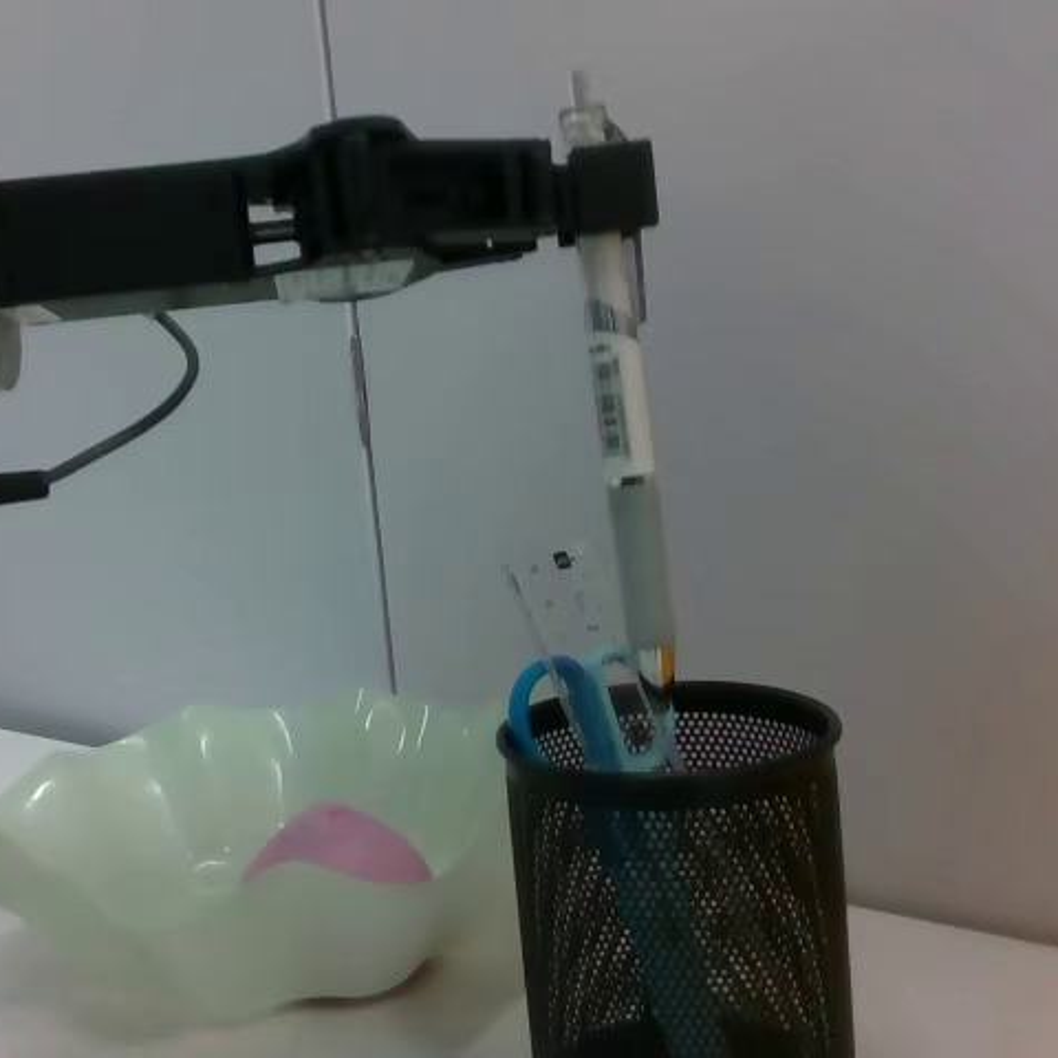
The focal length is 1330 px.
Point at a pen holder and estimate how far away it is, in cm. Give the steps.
Pixel: (677, 893)
Edges: (516, 881), (842, 867)
Size in pixels = √((842 - 516)² + (881 - 867)²) = 326 px
True size ≈ 7.6 cm
Distance = focal length · true size / size in pixels = 1330 · 7.6 / 326 = 31.0 cm
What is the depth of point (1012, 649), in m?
0.410
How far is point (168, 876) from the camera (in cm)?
51.7
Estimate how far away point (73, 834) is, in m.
0.501
